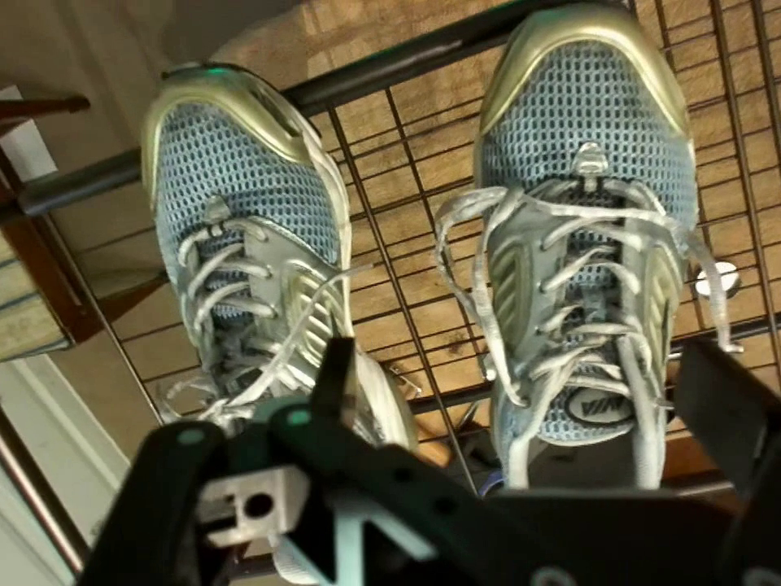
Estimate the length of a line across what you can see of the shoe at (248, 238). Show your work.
Physical size ≈ 15.0 cm
Edge pixels: (236, 67), (261, 402)
Size in the image = √((261 - 236)² + (402 - 67)²) = 336 px
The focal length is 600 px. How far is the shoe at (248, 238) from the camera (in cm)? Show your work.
Distance from the camera = focal length × physical size / size in the image = 600 × 15.0 / 336 = 26.8 cm
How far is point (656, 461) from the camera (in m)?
0.260
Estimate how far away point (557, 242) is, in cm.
24.5
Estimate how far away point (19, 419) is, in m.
1.625
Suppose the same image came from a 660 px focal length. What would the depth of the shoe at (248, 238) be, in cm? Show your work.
Distance from the camera = focal length × physical size / size in the image = 660 × 15.0 / 336 = 29.5 cm
